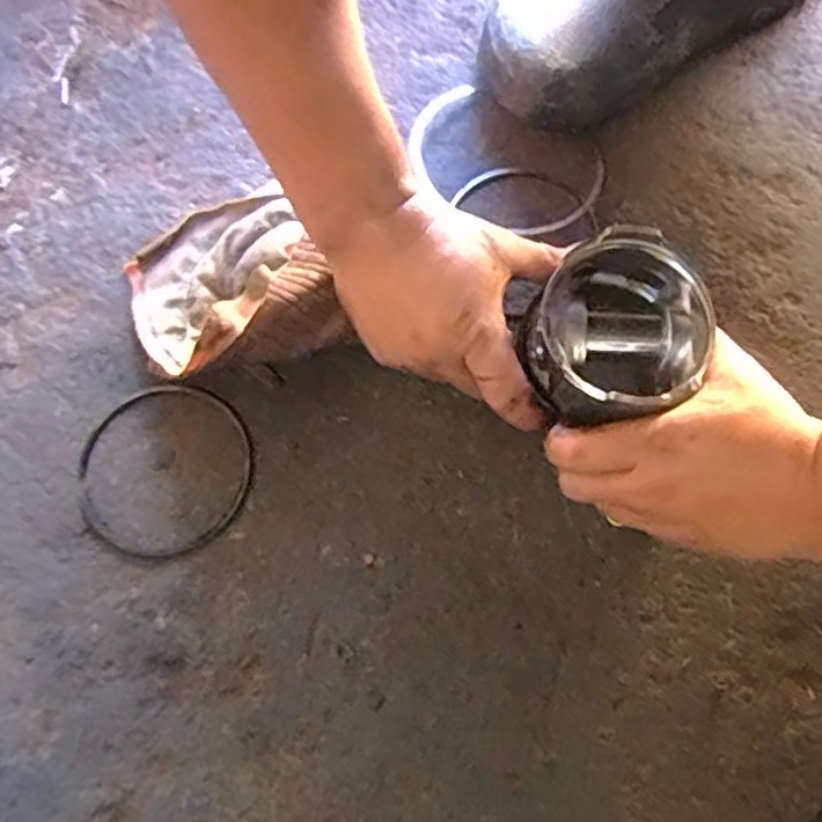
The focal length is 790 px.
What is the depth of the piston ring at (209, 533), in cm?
45.9
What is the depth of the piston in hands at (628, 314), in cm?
42.1
